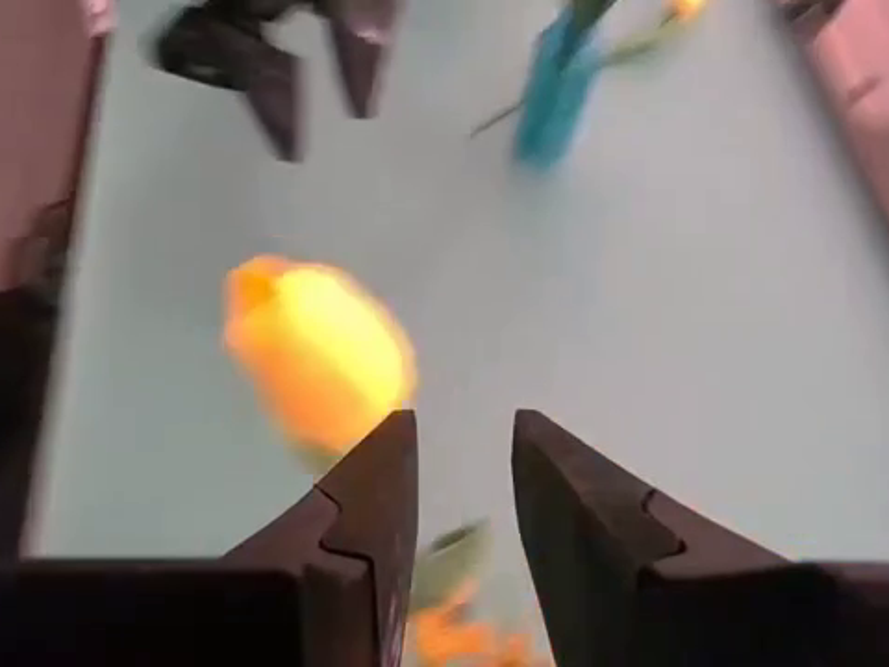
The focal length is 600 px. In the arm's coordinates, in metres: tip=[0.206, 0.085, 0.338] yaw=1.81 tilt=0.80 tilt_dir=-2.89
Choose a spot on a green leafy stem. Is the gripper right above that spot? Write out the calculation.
Green leafy stem: pixel (449, 554)
Going straight down, the gripper lands at: (436, 572)
Error right in the image ≈ 0.009 m
Error up in the image ≈ 0.012 m
Image right, in the arm's axes = (cos(yaw), sin(yaw)) = (cos(1.81), sin(1.81)) = (-0.237, 0.972)
Image up, in the arm's axes = (-sin(yaw), cos(yaw)) = (-0.972, -0.237)
Move = error right * image right + error up * image up = 0.009 * (-0.237, 0.972) + 0.012 * (-0.972, -0.237) = (-0.014, 0.006) m
Goal = tip + move = (0.206, 0.085) + (-0.014, 0.006) = (0.192, 0.091) m
Length of the move = sqrt((-0.014)^2 + 0.006^2) = 0.015 m
Lined up (within 0.02 m)? 0.015 < 0.02, so yes
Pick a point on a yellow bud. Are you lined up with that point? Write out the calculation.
Yellow bud: pixel (319, 352)
Going straight down, the gripper lands at: (436, 572)
Error right in the image ≈ -0.029 m
Error up in the image ≈ 0.019 m
Image right, in the arm's axes = (cos(yaw), sin(yaw)) = (cos(1.81), sin(1.81)) = (-0.237, 0.972)
Image up, in the arm's axes = (-sin(yaw), cos(yaw)) = (-0.972, -0.237)
Move = error right * image right + error up * image up = -0.029 * (-0.237, 0.972) + 0.019 * (-0.972, -0.237) = (-0.012, -0.033) m
Goal = tip + move = (0.206, 0.085) + (-0.012, -0.033) = (0.194, 0.052) m
Length of the move = sqrt((-0.012)^2 + (-0.033)^2) = 0.035 m
Lined up (within 0.02 m)? 0.035 >= 0.02, so no
